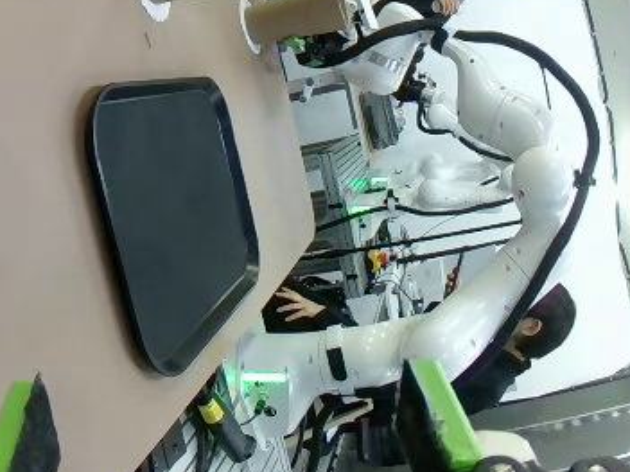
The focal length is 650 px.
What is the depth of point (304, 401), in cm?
107.0
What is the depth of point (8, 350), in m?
0.377
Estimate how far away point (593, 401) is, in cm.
373.9
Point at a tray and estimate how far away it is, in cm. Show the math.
Pixel: (175, 214)
Edge pixels: (145, 82), (204, 346)
Apparent size = √((204 - 145)² + (346 - 82)²) = 271 px
True size ≈ 26.6 cm
Depth = focal length · true size / apparent size = 650 · 26.6 / 271 = 63.8 cm
